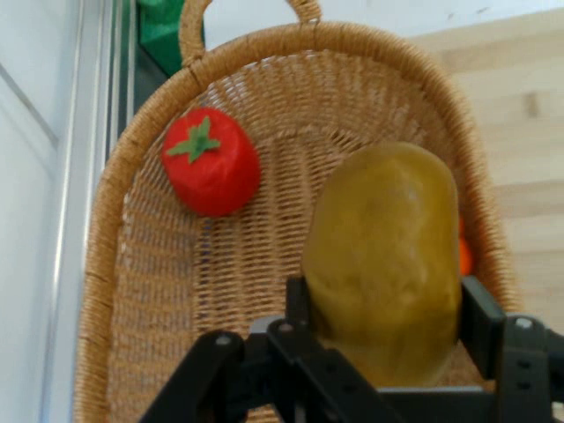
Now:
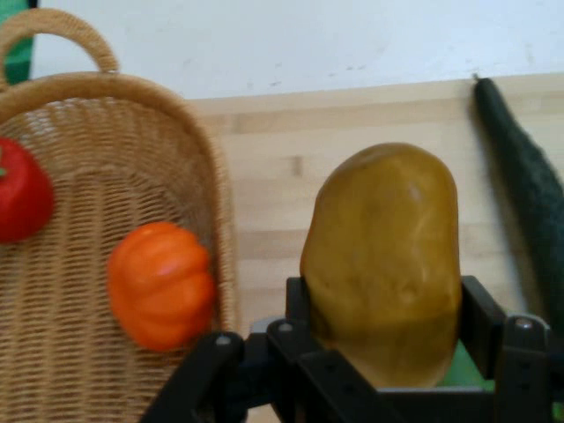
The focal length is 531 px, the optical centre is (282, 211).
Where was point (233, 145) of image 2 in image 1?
hidden
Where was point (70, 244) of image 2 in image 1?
[282, 213]
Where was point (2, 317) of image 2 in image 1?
[225, 291]
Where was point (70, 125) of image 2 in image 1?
[266, 87]
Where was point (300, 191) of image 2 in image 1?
[538, 134]
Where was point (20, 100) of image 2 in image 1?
[218, 65]
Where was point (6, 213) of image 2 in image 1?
[224, 186]
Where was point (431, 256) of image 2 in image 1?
moved
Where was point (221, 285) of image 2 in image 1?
[492, 253]
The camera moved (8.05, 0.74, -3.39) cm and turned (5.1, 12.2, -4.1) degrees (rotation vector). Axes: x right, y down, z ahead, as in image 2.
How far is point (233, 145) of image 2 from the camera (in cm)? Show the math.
Same point in image 1: hidden, so can't triangulate
Depth ≈ 46.6 cm
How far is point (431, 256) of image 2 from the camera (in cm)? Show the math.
Same point in image 1: it moved, so can't triangulate
Depth ≈ 15.7 cm
